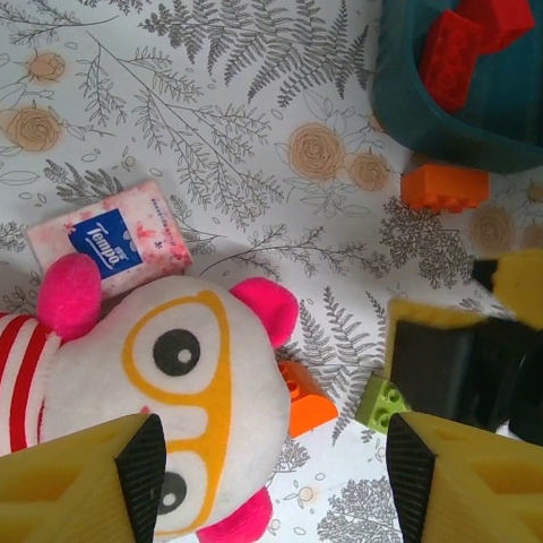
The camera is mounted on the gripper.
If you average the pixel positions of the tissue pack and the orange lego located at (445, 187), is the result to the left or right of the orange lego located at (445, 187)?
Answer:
left
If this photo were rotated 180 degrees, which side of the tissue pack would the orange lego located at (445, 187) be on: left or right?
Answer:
left
